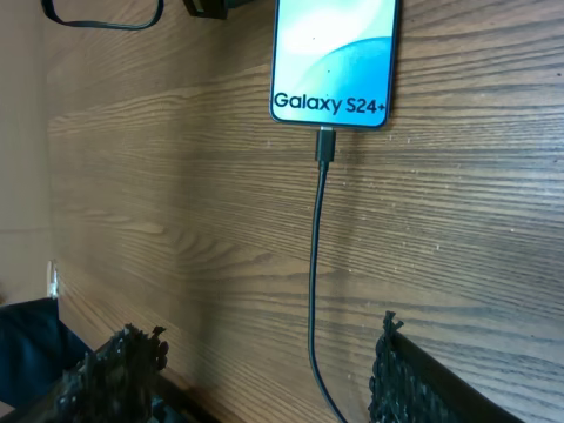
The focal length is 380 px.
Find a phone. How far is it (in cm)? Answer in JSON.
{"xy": [336, 34], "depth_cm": 24.3}
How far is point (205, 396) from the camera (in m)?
0.440
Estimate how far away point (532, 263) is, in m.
0.203
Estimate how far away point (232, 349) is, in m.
0.396
